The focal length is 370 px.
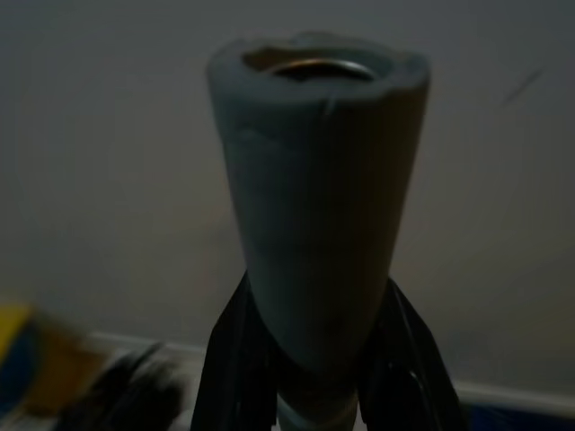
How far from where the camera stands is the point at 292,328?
2.47 inches

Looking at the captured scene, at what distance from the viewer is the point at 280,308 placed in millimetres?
62

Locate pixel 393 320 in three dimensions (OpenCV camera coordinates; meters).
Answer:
(0.019, 0.020, 0.068)

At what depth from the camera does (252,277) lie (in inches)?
2.65

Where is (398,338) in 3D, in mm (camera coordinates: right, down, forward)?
(20, 22, 66)

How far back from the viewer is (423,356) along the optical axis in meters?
0.07

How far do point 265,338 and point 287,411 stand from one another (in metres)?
0.03

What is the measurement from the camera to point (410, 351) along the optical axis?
0.212 feet

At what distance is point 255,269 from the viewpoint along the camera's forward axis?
6.4cm

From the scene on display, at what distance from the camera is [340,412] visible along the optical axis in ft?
0.27

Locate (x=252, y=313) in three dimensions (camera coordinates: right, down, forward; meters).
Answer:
(-0.007, 0.018, 0.067)

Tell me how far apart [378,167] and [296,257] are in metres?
0.02

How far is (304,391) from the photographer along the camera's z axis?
0.242 feet

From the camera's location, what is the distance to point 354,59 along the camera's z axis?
63 mm
